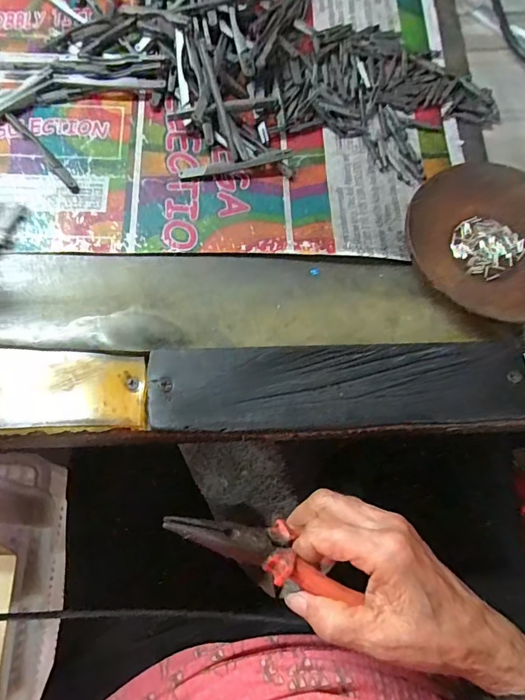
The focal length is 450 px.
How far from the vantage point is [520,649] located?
0.766 feet

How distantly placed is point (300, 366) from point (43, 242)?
18.4 cm

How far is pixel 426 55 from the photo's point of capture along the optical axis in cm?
39.0

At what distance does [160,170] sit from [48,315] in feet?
0.433

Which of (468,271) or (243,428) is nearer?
(243,428)

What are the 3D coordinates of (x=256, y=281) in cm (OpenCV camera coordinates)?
(-0.6, -4.3, 29.9)

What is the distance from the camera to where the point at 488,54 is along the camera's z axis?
1.335 ft

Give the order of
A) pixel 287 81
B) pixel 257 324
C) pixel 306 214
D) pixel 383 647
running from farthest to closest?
pixel 287 81
pixel 306 214
pixel 257 324
pixel 383 647

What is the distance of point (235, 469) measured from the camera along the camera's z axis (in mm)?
892

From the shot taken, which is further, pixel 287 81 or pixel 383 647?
pixel 287 81

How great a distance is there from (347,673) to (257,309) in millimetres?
241

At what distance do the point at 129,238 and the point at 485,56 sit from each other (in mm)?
328

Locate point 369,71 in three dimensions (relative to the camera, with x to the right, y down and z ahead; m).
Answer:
(0.077, -0.208, 0.373)

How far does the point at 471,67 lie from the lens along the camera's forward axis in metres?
0.400

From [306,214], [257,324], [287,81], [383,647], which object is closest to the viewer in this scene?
[383,647]

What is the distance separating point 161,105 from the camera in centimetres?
34.3

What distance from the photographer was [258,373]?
0.867ft

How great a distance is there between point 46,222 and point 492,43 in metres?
0.382

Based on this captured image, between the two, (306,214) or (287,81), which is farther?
(287,81)

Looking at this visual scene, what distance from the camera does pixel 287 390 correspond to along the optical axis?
26.3 centimetres

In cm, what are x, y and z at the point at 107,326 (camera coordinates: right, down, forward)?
(-9.5, -1.3, 26.5)

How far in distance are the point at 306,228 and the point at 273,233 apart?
0.075 ft

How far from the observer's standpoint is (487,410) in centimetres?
27.4
